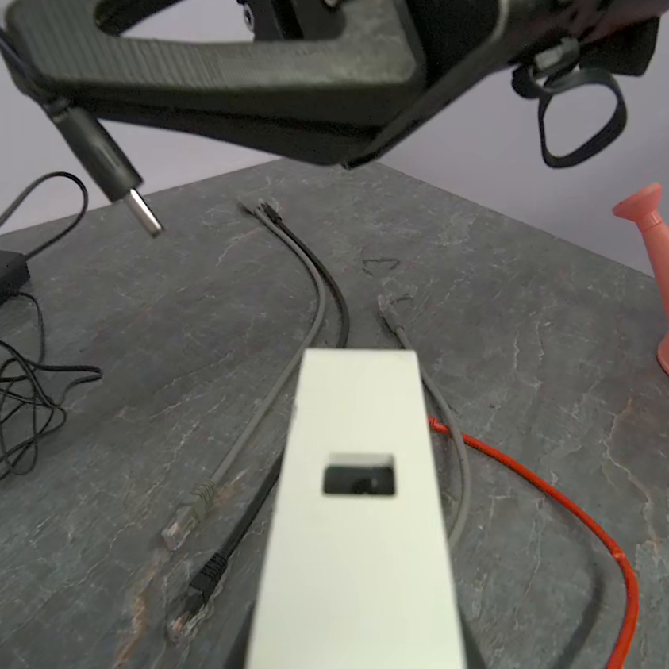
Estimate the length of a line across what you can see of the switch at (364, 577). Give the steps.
Actual span ≈ 2.3 cm
Opposite edges: (260, 577), (453, 577)
Span in the image = 453 - 260 = 193 px
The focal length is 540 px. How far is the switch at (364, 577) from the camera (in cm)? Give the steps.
Distance = focal length × actual span / span in the image = 540 × 2.3 / 193 = 6.4 cm
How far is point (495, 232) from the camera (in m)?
0.668
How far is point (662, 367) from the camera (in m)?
0.477
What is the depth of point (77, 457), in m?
0.349
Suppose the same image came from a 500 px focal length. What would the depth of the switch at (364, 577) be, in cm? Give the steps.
Distance = focal length × actual span / span in the image = 500 × 2.3 / 193 = 6.0 cm
